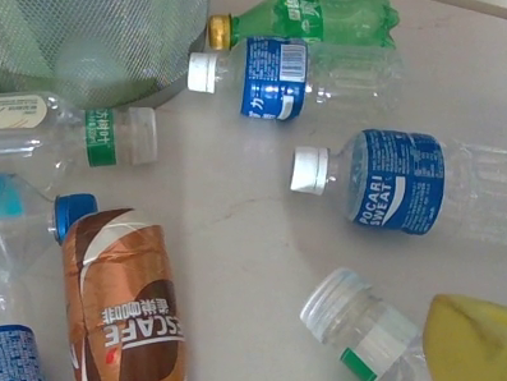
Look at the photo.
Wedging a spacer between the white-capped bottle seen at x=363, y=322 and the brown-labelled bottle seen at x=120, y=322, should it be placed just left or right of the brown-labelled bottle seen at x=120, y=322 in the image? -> right
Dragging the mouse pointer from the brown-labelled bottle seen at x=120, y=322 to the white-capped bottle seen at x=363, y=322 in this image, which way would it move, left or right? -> right
